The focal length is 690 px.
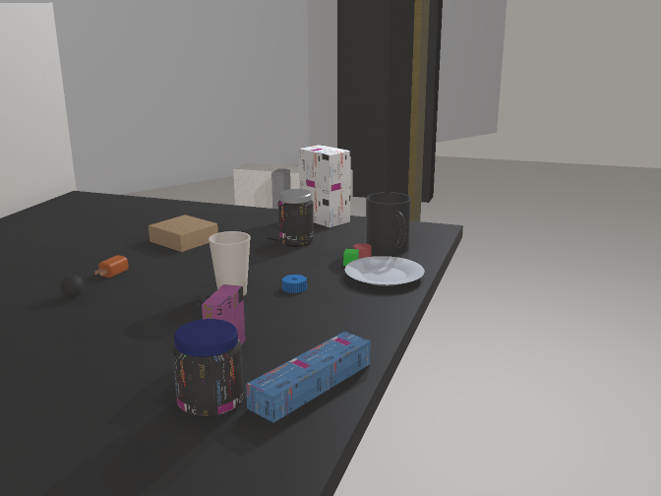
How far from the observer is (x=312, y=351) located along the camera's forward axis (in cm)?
91.2

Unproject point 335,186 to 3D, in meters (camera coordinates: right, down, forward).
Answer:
(0.012, -0.134, 1.517)

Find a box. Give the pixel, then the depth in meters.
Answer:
[182,232], 1.389 meters

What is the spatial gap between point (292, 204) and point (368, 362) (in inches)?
20.29

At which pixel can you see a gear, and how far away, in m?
(294, 283), 1.185 m

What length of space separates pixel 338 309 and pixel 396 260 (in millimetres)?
224

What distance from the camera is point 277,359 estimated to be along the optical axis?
0.966 meters

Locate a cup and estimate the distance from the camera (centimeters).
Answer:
[230,258], 113.4 centimeters

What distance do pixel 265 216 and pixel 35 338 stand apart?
700 mm

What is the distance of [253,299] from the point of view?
116.3 cm

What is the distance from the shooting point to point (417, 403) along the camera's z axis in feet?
7.102

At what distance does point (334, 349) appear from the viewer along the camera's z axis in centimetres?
91.7

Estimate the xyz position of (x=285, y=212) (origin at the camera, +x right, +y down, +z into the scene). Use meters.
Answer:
(-0.090, -0.072, 1.391)

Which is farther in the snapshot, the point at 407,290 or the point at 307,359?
the point at 407,290

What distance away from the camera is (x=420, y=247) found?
1411 mm

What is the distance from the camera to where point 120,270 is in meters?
1.268

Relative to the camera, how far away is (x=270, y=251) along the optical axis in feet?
4.563

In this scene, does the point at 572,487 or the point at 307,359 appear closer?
the point at 307,359

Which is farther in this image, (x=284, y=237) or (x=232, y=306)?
(x=284, y=237)

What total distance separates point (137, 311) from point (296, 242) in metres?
0.398
